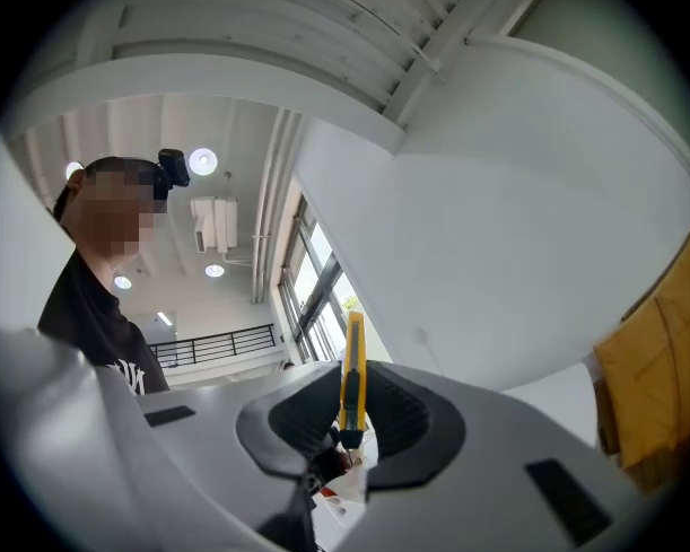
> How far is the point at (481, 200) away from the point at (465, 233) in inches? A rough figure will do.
8 inches
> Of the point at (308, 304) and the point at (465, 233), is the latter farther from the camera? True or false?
False.
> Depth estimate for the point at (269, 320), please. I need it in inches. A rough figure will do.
Looks like 252 inches.
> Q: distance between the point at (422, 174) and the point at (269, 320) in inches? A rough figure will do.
approx 272 inches
